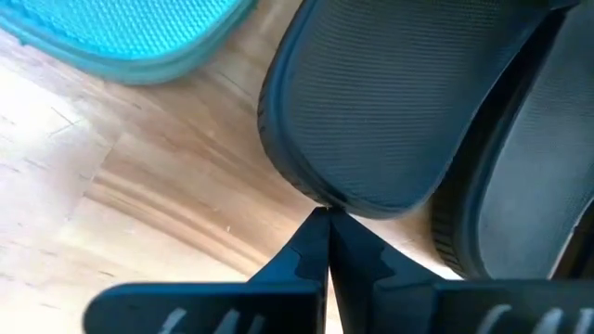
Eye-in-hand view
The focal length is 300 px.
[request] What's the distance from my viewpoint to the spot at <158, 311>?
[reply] It's 3.6 centimeters away.
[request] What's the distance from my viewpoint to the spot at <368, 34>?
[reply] It's 12.1 centimeters away.
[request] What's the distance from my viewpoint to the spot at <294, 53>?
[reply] It's 11.1 centimeters away.
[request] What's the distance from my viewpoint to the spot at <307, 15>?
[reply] It's 11.1 centimeters away.
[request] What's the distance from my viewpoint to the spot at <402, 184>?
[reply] It's 13.5 centimeters away.
